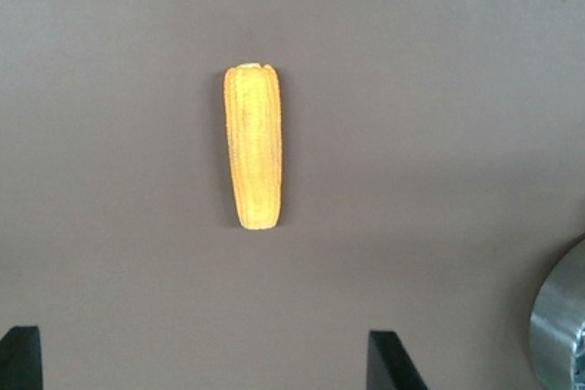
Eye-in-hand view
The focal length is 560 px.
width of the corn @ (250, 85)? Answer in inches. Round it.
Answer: 2in
